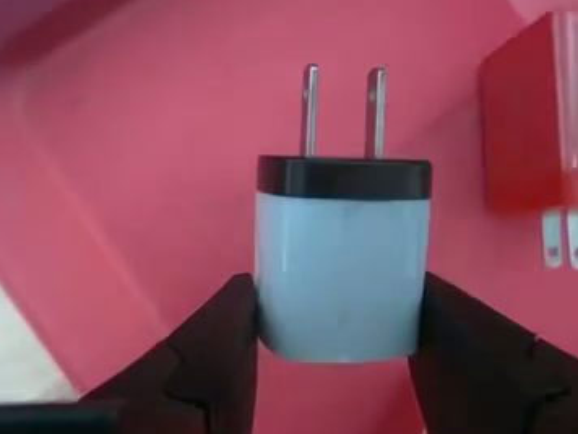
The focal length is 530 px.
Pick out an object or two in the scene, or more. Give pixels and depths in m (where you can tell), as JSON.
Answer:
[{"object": "red plug", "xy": [572, 112], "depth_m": 0.139}, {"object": "pale blue-white plug cube", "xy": [345, 273], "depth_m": 0.085}, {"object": "prongs", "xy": [375, 116]}]

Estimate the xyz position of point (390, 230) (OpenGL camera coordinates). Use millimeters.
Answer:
(16, -2, -85)

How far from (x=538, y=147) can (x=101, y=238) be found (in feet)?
0.450

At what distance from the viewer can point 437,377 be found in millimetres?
86

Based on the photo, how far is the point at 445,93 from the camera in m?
0.185

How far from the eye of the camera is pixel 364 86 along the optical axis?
181mm

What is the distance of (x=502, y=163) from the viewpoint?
0.172 meters

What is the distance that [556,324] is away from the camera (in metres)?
0.184

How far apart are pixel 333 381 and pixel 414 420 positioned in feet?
0.101

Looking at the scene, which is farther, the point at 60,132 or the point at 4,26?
the point at 60,132

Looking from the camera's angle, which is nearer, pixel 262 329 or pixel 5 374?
pixel 262 329

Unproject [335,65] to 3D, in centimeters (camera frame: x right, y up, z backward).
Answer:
(1.6, 5.2, -18.1)

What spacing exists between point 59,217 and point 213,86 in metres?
0.065

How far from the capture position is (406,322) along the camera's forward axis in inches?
3.46

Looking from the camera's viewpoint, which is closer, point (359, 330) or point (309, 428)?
point (359, 330)

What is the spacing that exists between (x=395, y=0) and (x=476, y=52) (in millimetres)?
35

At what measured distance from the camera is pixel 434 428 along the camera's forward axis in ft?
0.290

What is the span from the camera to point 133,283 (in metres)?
0.171
